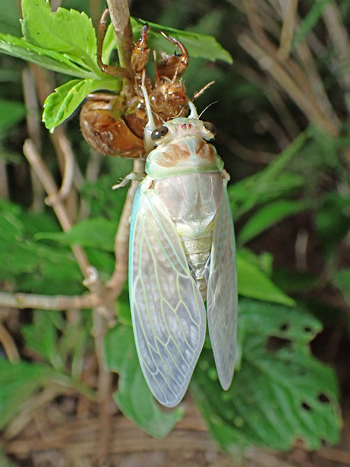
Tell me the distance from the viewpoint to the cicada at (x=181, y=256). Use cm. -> It's roughly 11.4 cm from the lens.
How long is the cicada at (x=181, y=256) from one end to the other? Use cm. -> Estimated 6.1 cm.
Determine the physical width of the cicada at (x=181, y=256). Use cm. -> That'd be about 2.2 cm.
